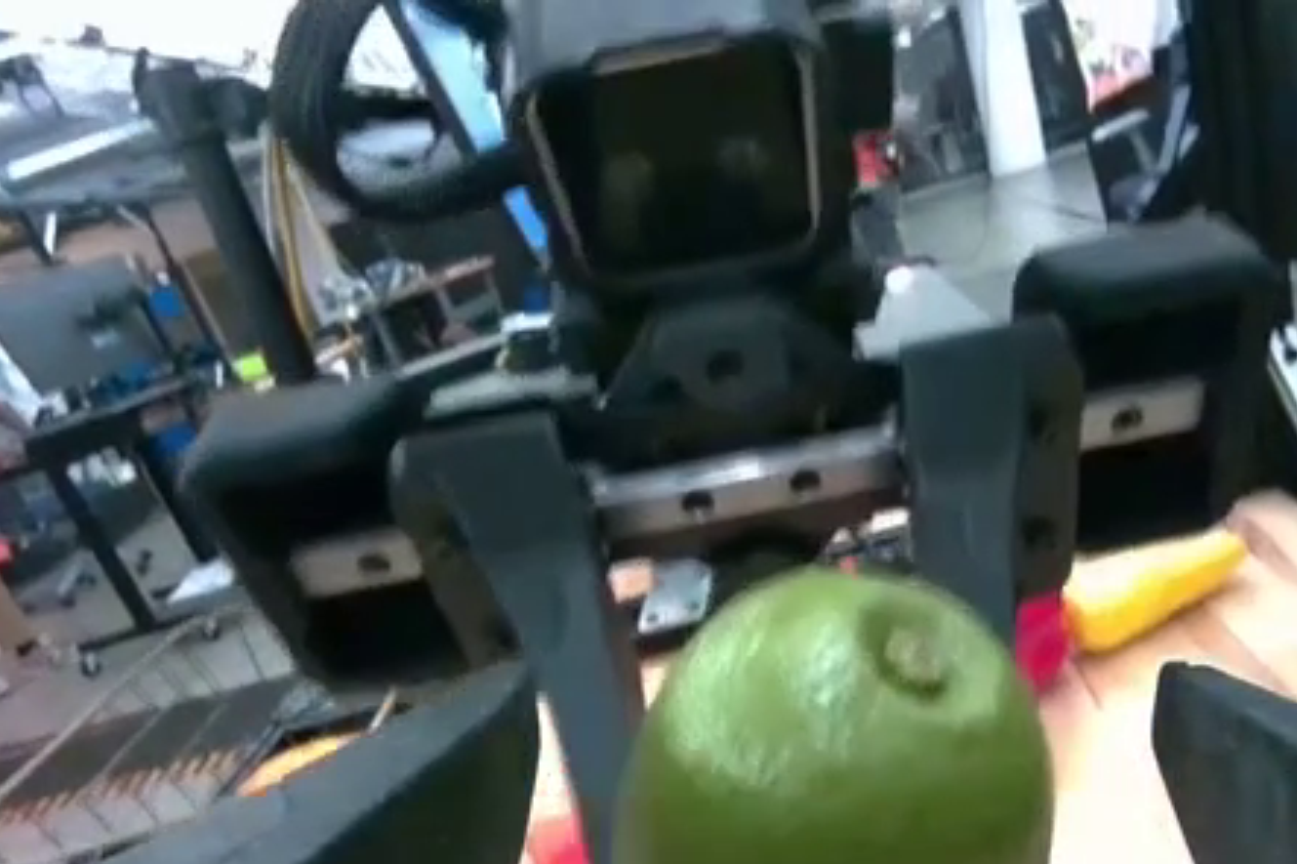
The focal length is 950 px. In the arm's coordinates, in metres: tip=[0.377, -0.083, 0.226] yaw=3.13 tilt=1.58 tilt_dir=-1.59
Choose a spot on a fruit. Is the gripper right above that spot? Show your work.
Fruit: at (835, 801)
Where the gripper would land: (854, 701)
Error right in the image ≈ -0.003 m
Error up in the image ≈ -0.024 m
Image right, in the arm's axes = (cos(yaw), sin(yaw)) = (cos(3.13), sin(3.13)) = (-1.000, 0.012)
Image up, in the arm's axes = (-sin(yaw), cos(yaw)) = (-0.012, -1.000)
Move = error right * image right + error up * image up = -0.003 * (-1.000, 0.012) + (-0.024) * (-0.012, -1.000) = (0.003, 0.024) m
Goal = tip + move = (0.377, -0.083) + (0.003, 0.024) = (0.380, -0.059) m
Distance to move = sqrt(0.003^2 + 0.024^2) = 0.024 m
Lined up (within 0.02 m)? 0.024 >= 0.02, so no
